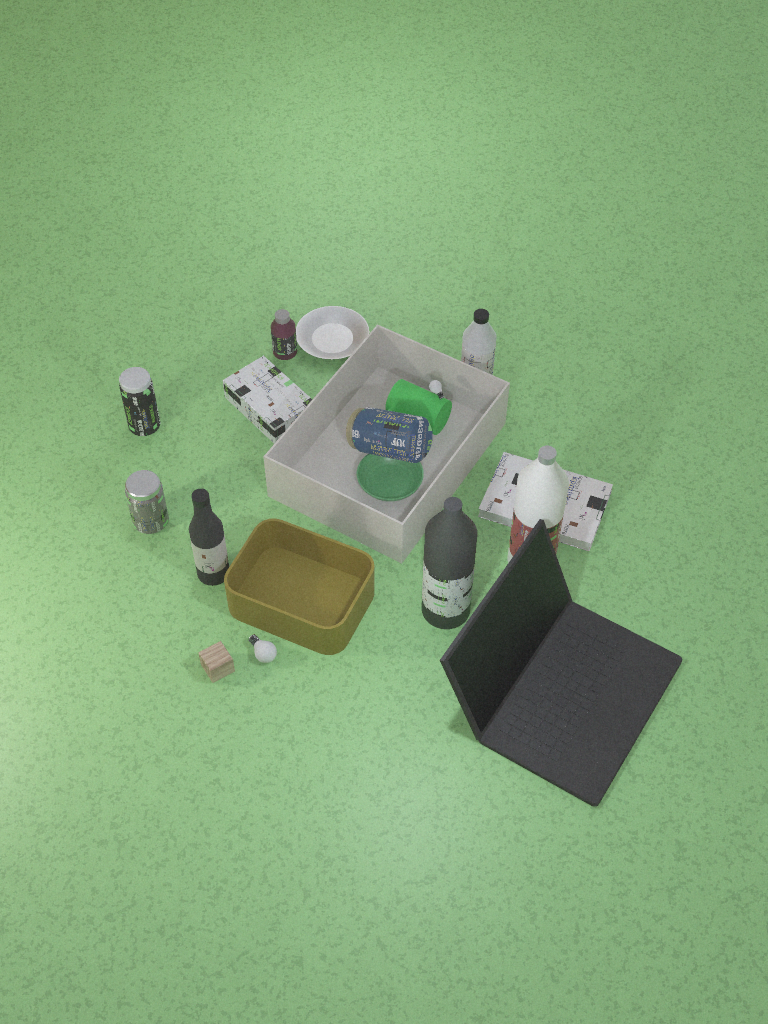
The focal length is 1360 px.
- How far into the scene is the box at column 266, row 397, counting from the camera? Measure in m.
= 2.69
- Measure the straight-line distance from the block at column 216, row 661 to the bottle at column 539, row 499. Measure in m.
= 0.62
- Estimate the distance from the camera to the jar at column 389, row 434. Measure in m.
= 2.53
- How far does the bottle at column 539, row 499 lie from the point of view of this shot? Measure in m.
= 2.31
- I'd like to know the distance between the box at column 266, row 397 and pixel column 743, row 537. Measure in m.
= 0.96
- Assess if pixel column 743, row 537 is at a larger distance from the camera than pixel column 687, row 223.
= no
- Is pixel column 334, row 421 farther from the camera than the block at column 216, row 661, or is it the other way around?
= pixel column 334, row 421
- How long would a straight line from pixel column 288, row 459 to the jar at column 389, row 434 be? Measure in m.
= 0.21
